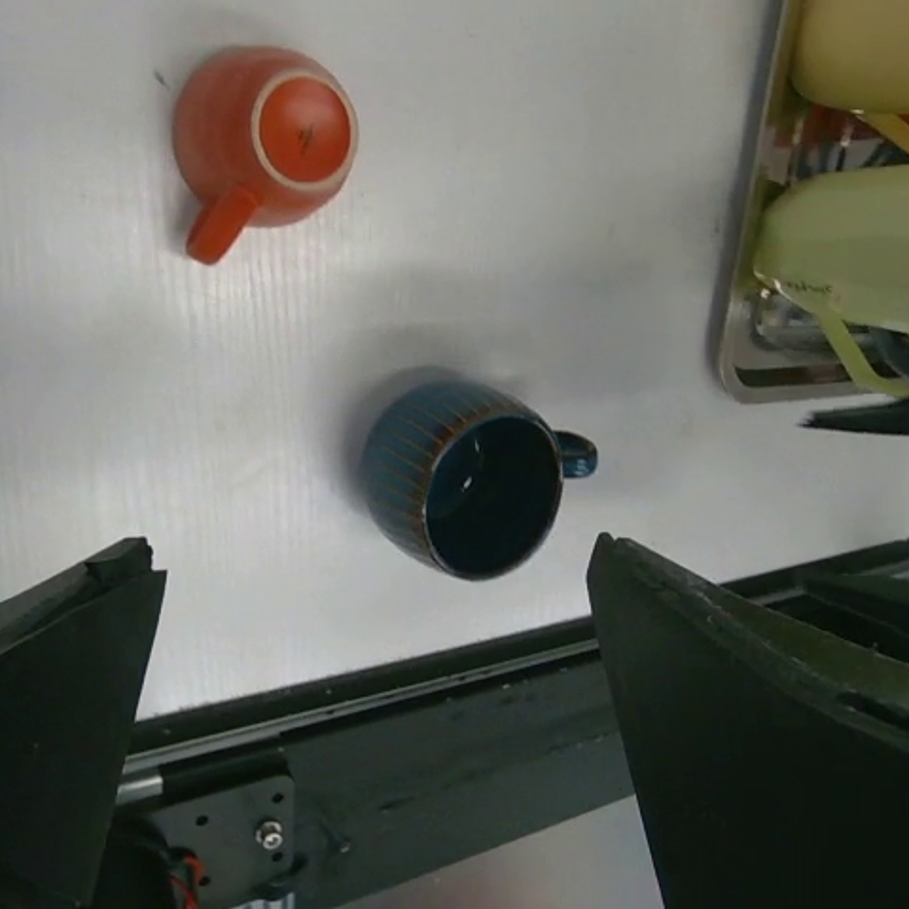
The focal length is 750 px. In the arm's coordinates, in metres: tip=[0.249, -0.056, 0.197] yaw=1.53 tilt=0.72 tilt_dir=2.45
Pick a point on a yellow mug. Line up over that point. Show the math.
Yellow mug: at (891, 50)
Spot straight below the gripper: (172, 378)
Offset right in the picture ~ 0.326 m
Offset up in the picture ~ 0.135 m
Picture right, in the arm's axes = (cos(yaw), sin(yaw)) = (cos(1.53), sin(1.53)) = (0.041, 0.999)
Picture up, in the arm's axes = (-sin(yaw), cos(yaw)) = (-0.999, 0.041)
Move = offset right * picture right + offset up * picture up = 0.326 * (0.041, 0.999) + 0.135 * (-0.999, 0.041) = (-0.121, 0.331) m
Target = tip + move = (0.249, -0.056) + (-0.121, 0.331) = (0.128, 0.275) m
Distance to move = sqrt((-0.121)**2 + 0.331**2) = 0.352 m
Lined up to begin with (within 0.02 m)? 0.352 >= 0.02, so no
